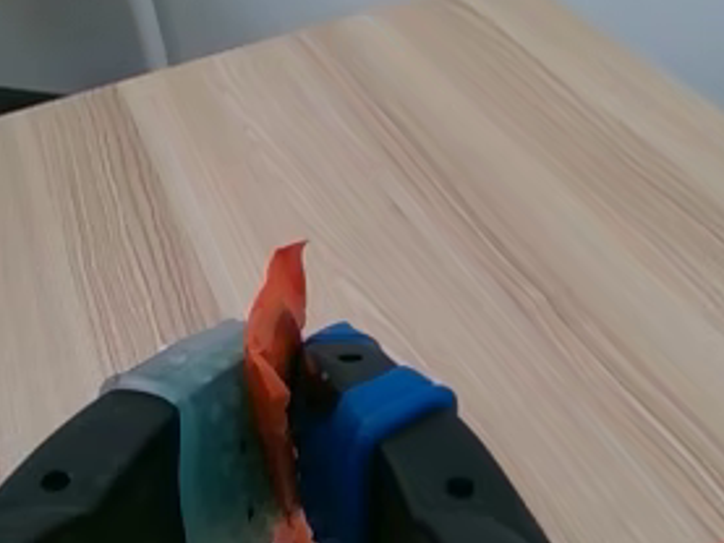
Estimate the real-world distance between pixel (427, 264) and pixel (24, 103). I need it in inches. No need to be exact. Answer: 39in.
depth check: pixel (427, 264) beyond pixel (100, 48)? Write 1 for yes and 0 for no. Answer: 0
Estimate the true distance between pixel (100, 48) and pixel (443, 499). I need it in inches. No need to be exact. Answer: 60in.
